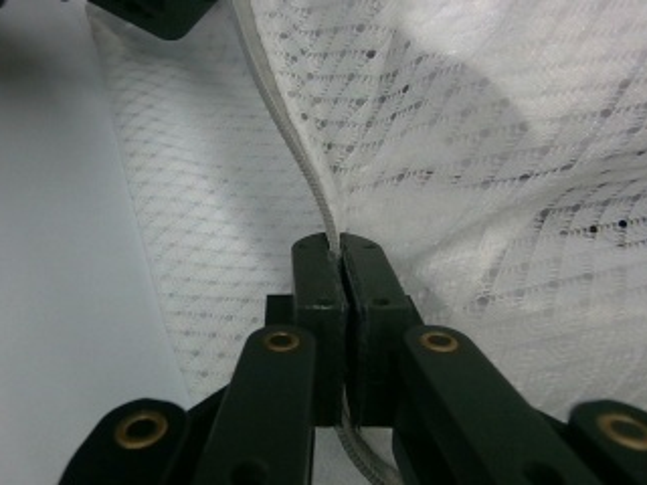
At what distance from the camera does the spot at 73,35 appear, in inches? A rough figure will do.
7

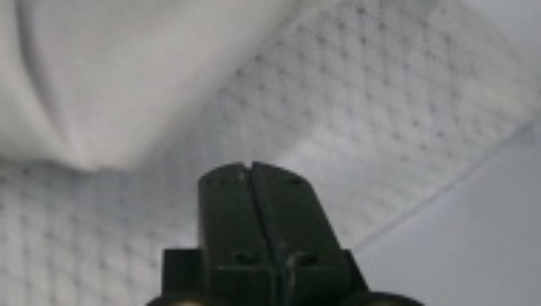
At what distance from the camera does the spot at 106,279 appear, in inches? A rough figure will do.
5

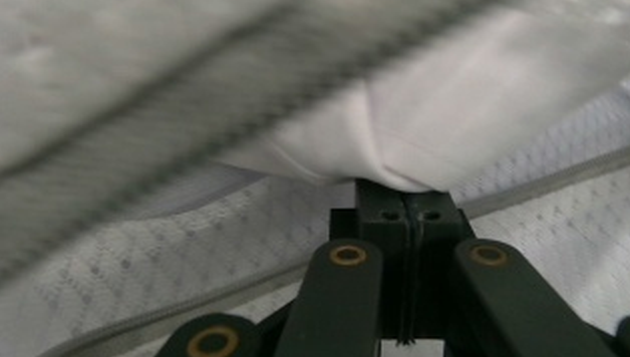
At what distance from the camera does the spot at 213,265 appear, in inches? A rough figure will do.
5

